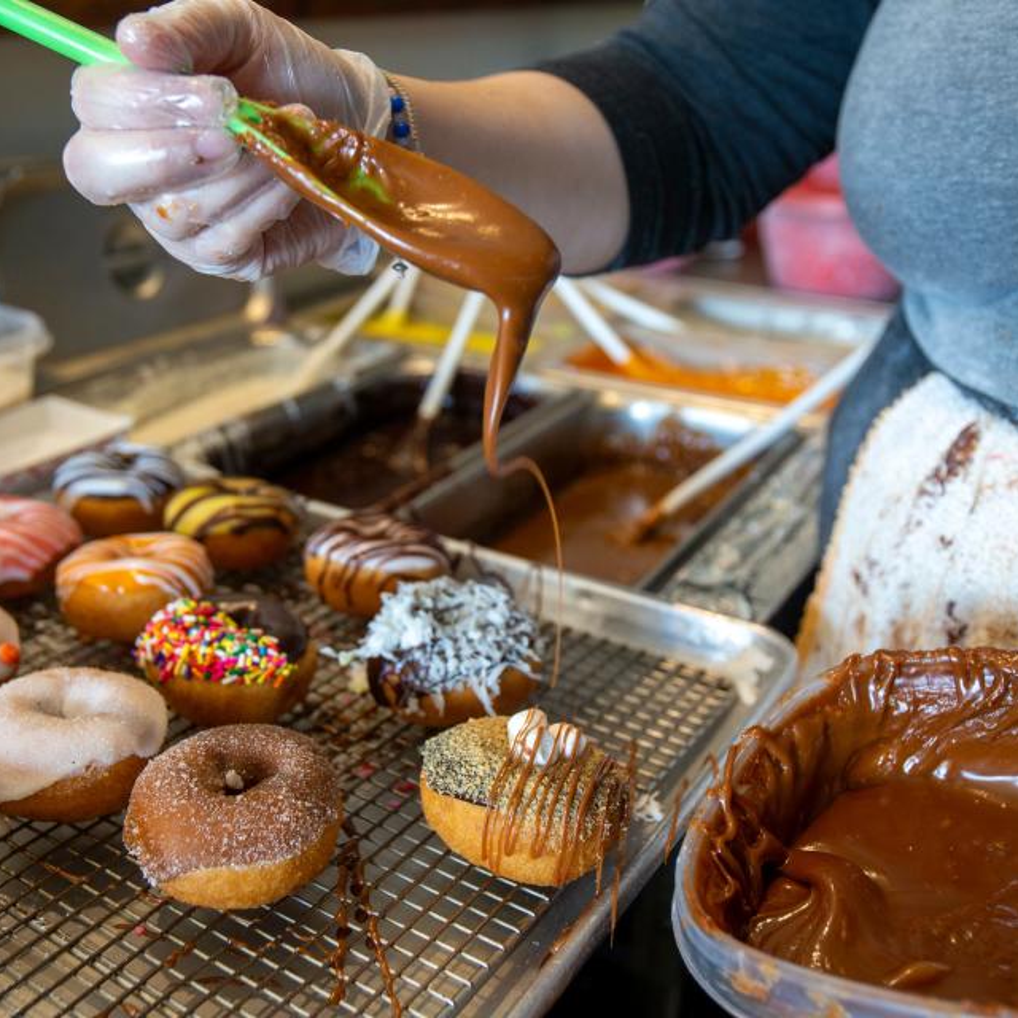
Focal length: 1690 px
### what depth is the white stick @ column 762, row 435 at
Somewhere near 100.4 cm.

### Need to know if the tray of chocolate glaze @ column 605, row 485 is further from the camera than the coconut topped donut @ column 447, row 643. Answer yes or no.
yes

### Which is the far one, the stainless steel tray @ column 568, row 457 or the spot at column 915, row 505?
The stainless steel tray @ column 568, row 457 is more distant.

### What's the 3D distance the white stick @ column 762, row 435 to the spot at column 457, row 497?
Best guess: 19.0 cm.

